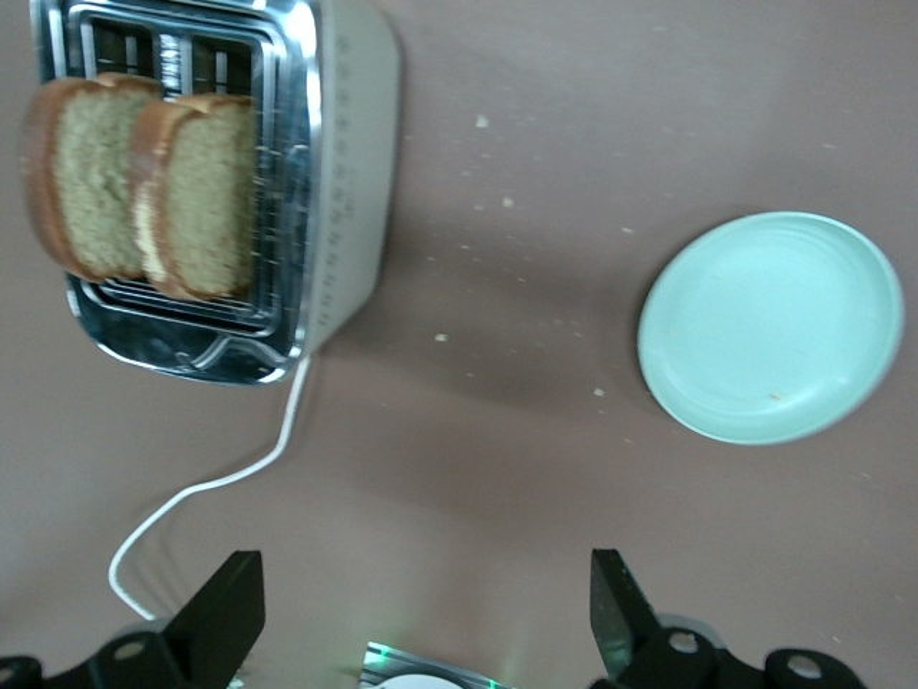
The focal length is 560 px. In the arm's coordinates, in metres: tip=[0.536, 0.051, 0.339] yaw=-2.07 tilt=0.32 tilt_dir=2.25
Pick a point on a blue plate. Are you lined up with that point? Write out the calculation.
Blue plate: at (772, 322)
Where the gripper would land: (500, 275)
Offset right in the picture ≈ 0.225 m
Offset up in the picture ≈ -0.035 m
Picture right, in the arm's axes = (cos(yaw), sin(yaw)) = (cos(-2.07), sin(-2.07)) = (-0.479, -0.878)
Picture up, in the arm's axes = (-sin(yaw), cos(yaw)) = (0.878, -0.479)
Move = offset right × picture right + offset up × picture up = 0.225 × (-0.479, -0.878) + (-0.035) × (0.878, -0.479) = (-0.139, -0.181) m
Goal = tip + move = (0.536, 0.051) + (-0.139, -0.181) = (0.397, -0.130) m
Distance to move = √((-0.139)² + (-0.181)²) = 0.228 m
Lined up (within 0.02 m)? 0.228 ≥ 0.02, so no
